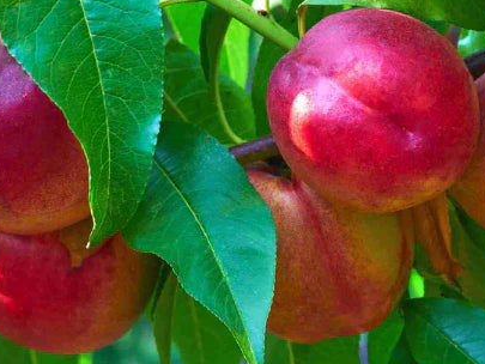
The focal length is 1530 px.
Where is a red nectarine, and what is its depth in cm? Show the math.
Location: (373, 109)
Endpoints: (277, 66), (471, 155)
Apparent size = √((471 − 277)² + (155 − 66)²) = 213 px
True size ≈ 6.2 cm
Depth = focal length × true size / apparent size = 1530 × 6.2 / 213 = 44.5 cm
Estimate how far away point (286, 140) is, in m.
0.451
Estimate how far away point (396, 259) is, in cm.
49.2
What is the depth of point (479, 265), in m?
0.545
